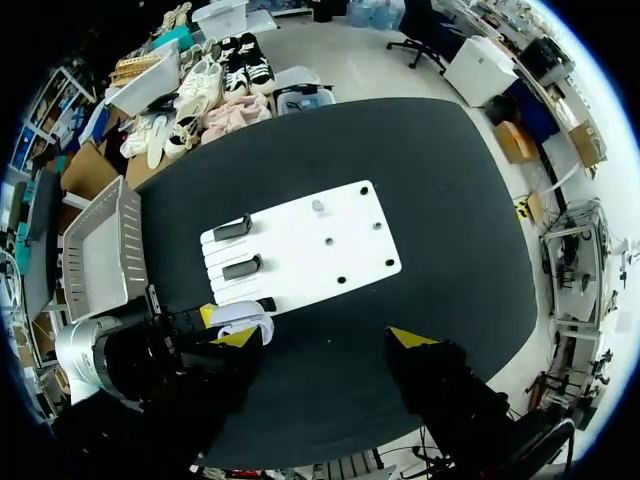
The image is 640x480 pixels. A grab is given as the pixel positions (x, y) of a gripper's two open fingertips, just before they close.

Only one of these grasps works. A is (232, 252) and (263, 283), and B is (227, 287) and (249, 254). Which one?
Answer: A

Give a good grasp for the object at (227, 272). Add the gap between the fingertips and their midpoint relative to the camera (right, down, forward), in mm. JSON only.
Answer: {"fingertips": [[242, 255], [251, 281]], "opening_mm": 41, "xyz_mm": [-116, 26, 301]}

